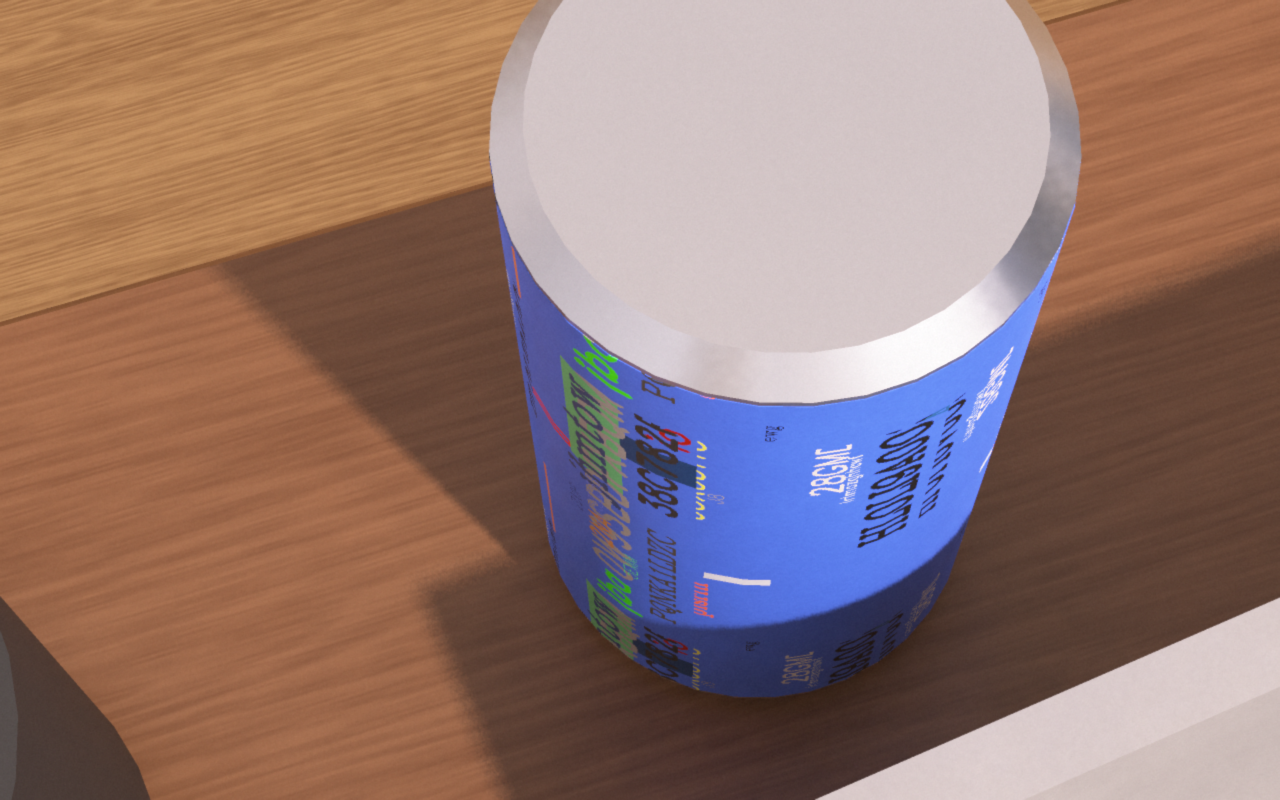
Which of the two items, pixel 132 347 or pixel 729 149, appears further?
pixel 132 347

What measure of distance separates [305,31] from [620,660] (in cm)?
118.7

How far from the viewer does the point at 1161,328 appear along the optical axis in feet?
1.22

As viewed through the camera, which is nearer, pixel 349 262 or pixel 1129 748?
pixel 1129 748

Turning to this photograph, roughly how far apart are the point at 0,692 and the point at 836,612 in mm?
111

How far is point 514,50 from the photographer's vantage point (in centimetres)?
25.6

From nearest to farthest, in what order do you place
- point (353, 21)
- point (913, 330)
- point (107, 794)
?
1. point (913, 330)
2. point (107, 794)
3. point (353, 21)

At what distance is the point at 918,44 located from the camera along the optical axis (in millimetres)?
252

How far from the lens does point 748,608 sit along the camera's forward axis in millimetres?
304

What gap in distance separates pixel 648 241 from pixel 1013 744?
0.252 ft

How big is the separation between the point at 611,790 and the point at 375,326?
0.09 m

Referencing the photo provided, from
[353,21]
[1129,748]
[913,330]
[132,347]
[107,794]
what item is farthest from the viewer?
[353,21]

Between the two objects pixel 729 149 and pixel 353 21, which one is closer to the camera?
pixel 729 149

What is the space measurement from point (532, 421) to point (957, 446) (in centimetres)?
6.2

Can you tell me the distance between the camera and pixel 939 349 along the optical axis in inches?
9.45

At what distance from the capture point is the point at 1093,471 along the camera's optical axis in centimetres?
36.2

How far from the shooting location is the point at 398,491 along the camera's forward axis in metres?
0.36

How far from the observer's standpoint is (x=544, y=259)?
24.5 centimetres

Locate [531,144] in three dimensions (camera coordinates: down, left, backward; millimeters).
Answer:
(-28, 12, -248)

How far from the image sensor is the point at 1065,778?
26.7 centimetres

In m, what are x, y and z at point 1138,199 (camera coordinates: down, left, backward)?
(-0.034, -0.084, -0.381)

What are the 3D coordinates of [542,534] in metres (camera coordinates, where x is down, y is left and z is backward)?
(0.021, 0.015, -0.359)

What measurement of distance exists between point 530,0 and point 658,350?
4.196 feet
